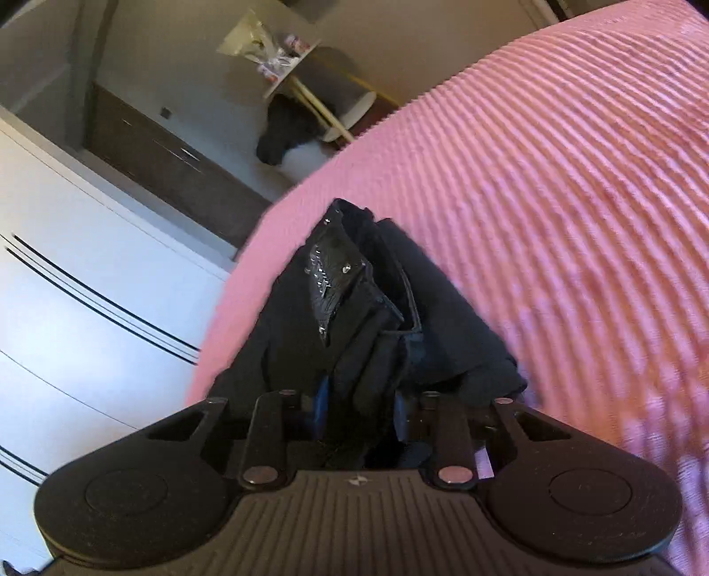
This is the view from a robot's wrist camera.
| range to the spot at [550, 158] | 22 centimetres |
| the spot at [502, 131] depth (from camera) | 28 centimetres |
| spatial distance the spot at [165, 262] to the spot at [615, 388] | 169 centimetres |
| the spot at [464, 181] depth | 28 centimetres |
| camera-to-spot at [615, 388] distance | 13 centimetres |
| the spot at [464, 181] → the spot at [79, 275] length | 155 centimetres |
